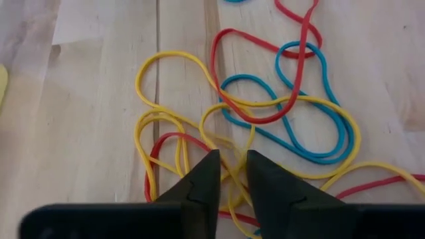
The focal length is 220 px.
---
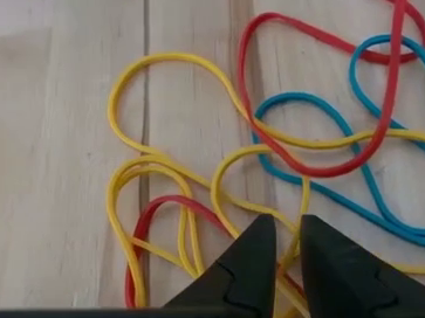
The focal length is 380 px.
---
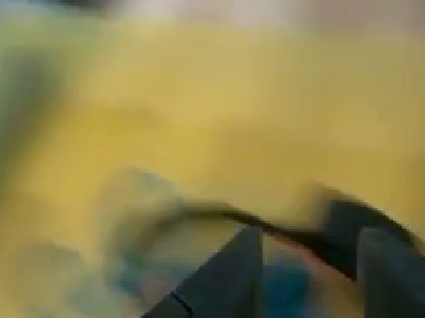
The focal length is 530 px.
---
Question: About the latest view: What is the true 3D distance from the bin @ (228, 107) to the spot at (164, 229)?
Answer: 7.0 cm

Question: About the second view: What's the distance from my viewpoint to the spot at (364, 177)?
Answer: 11.5 cm

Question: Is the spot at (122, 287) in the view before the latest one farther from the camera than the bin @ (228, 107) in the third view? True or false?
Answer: false

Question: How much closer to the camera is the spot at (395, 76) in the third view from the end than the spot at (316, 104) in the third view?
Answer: 12.0 cm

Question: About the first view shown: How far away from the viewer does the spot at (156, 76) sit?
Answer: 14.1 cm

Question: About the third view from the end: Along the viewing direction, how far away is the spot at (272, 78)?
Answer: 12.8 cm

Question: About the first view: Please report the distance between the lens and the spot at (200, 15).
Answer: 15.2 cm

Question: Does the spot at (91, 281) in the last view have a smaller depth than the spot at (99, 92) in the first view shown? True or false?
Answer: false

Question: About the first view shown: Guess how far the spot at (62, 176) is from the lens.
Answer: 12.7 cm

